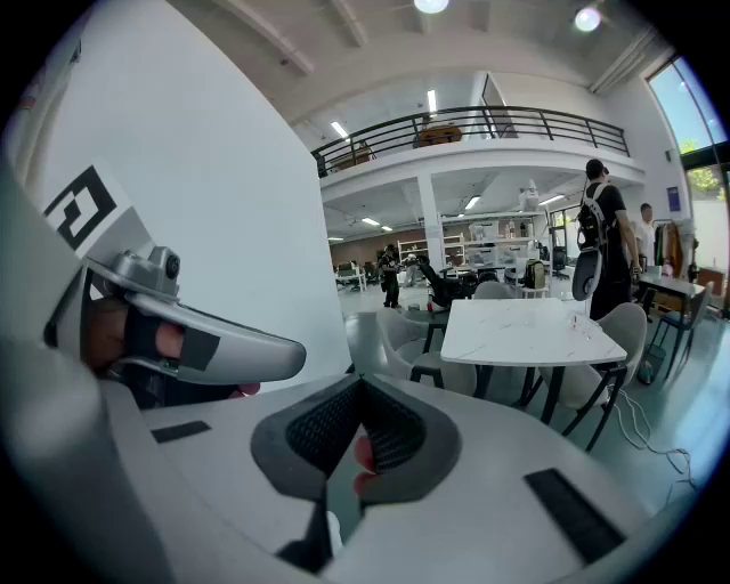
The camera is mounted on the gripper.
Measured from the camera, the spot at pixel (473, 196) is 3.50 m away.
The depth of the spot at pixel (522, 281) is 2.16 m.
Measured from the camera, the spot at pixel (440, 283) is 2.18 m away.
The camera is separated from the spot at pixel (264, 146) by 0.78 m.
